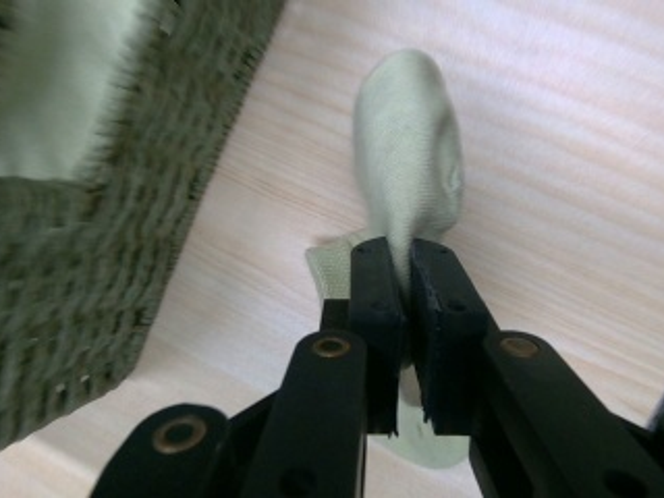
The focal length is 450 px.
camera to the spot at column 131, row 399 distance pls approx. 209 millimetres
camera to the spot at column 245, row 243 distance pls approx. 191 millimetres
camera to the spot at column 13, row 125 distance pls approx. 201 millimetres
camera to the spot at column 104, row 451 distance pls approx. 215 millimetres
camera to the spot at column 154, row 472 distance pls approx. 52 millimetres
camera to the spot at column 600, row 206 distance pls approx. 160 millimetres
